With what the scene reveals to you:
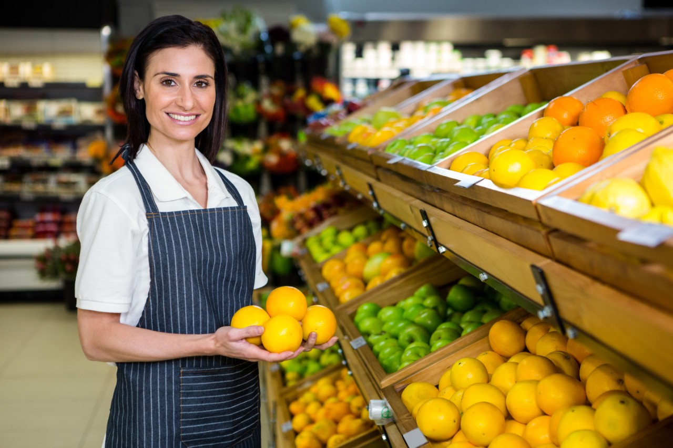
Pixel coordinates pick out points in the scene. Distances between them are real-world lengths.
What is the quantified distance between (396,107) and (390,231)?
0.68 metres

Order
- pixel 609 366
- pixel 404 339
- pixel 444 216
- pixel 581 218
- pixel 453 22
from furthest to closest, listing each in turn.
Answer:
1. pixel 453 22
2. pixel 404 339
3. pixel 444 216
4. pixel 609 366
5. pixel 581 218

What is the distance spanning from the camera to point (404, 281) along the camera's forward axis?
2.30 meters

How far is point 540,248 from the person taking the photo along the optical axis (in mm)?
946

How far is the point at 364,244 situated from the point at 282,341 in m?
1.85

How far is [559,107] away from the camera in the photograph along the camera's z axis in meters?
1.49

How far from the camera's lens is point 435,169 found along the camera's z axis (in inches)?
58.8

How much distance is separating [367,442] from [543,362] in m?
0.87

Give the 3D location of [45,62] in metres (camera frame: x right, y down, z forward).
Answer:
(-2.96, -1.65, 6.13)

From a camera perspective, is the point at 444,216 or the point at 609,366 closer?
the point at 609,366

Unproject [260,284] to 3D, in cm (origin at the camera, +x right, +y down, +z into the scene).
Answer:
(-22, 18, 177)

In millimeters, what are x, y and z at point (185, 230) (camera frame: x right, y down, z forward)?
(-362, 15, 1445)

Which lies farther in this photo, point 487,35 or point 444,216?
point 487,35

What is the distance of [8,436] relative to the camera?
127 inches

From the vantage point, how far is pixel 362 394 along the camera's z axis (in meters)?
1.73

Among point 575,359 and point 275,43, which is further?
point 275,43

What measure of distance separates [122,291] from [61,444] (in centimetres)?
233

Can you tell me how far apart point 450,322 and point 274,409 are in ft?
3.81

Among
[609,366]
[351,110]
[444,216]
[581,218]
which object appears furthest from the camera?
[351,110]

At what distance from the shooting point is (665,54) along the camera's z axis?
1.48 m

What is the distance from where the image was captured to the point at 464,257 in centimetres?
130

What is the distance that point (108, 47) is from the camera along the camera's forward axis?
5.63 metres

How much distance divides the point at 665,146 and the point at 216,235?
100 centimetres
